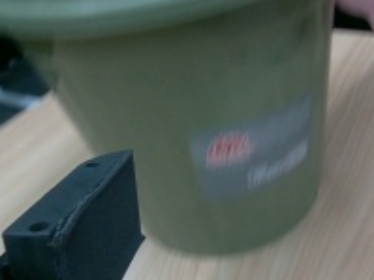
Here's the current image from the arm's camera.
Query: Could you tell me how far apart the bucket at 179,104 and point 4,108 really are in cm? No need to be exact.
Result: approximately 202 cm
Query: how far away is the bucket at 179,104 from the camera in this shot
In cm, please. No need to be exact.
Result: approximately 21 cm
Query: Is the gap between the camera and point 215,4 smaller than 40 cm?
Result: yes
Query: Which of these is closer to the viewer: point 53,34 or point 181,211?
Result: point 53,34
Query: Is distance camera to point 4,108 smaller than 100 cm?
Result: no
Query: What's the depth to point 68,62 in cm? No need to be exact.
Result: approximately 21 cm
Query: i need the depth for point 322,42
In cm, please. No need to be exact.
Result: approximately 23 cm
Query: In this picture, how far from the camera is point 258,79 in cm? No need to be exact.
Result: approximately 21 cm
